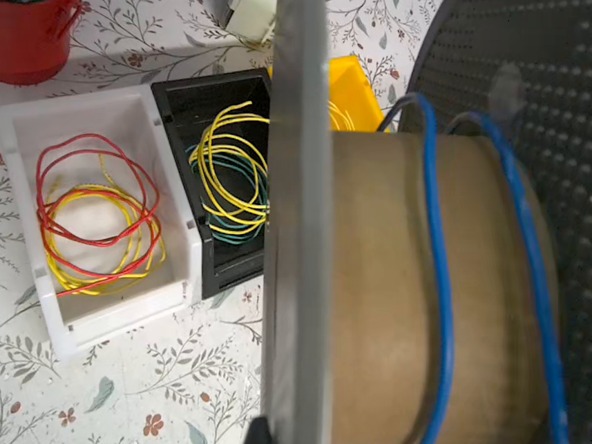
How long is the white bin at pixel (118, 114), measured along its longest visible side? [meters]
Somewhere around 0.183 meters.
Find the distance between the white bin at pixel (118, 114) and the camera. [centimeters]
Approximately 40.6 centimeters.
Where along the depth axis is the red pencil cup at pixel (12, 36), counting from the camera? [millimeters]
376 millimeters.
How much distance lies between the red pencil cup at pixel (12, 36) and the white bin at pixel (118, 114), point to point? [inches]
3.9 inches
